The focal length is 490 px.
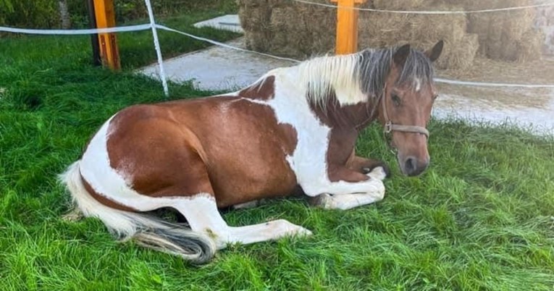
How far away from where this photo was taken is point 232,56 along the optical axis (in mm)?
5961

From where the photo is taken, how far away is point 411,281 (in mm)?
1804

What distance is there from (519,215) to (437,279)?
741mm

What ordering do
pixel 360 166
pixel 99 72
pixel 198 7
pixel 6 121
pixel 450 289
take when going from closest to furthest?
pixel 450 289
pixel 360 166
pixel 6 121
pixel 99 72
pixel 198 7

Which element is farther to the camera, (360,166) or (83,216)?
(360,166)

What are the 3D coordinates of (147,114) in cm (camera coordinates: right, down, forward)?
(-58, -14, 221)

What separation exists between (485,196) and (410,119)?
656mm

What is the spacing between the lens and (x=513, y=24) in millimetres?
5234

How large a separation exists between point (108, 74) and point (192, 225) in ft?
10.3

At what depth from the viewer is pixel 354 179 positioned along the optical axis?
2.42m

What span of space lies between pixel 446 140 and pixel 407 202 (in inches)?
37.6

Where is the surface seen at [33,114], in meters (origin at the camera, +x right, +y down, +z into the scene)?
(-1.76, -0.22, 3.57)

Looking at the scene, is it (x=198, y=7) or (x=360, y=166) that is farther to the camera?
(x=198, y=7)

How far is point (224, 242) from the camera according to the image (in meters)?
2.06

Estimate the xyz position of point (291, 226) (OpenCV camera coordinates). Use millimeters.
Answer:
(63, 354, 2146)

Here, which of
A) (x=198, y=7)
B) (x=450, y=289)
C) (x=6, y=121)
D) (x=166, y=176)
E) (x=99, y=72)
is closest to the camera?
(x=450, y=289)

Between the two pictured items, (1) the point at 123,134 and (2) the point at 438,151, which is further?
(2) the point at 438,151

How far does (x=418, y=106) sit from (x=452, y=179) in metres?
0.68

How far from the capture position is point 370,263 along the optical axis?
1.90m

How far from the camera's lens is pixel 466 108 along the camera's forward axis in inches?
155

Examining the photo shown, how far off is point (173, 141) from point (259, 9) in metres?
4.42

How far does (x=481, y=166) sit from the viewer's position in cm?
281

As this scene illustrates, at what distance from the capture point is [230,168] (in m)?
2.26
